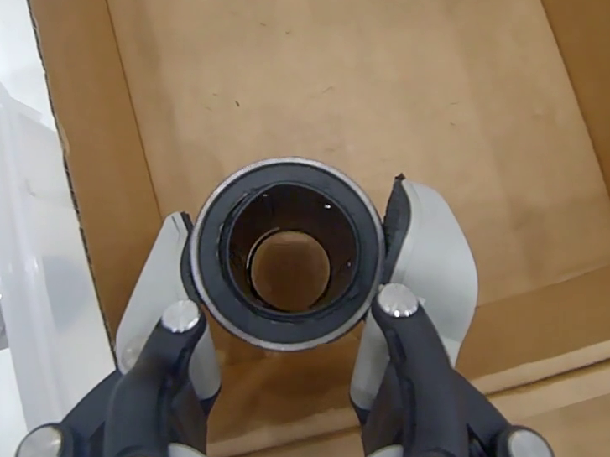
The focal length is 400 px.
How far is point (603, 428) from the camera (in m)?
0.169
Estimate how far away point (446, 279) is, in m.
0.098
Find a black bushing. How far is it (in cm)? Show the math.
Pixel: (212, 273)
Opposite edges: (190, 254), (384, 254)
Apparent size = 384 - 190 = 194 px
True size ~ 5.2 cm
Depth = focal length * true size / apparent size = 400 * 5.2 / 194 = 10.7 cm
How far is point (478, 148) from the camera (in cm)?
17.9
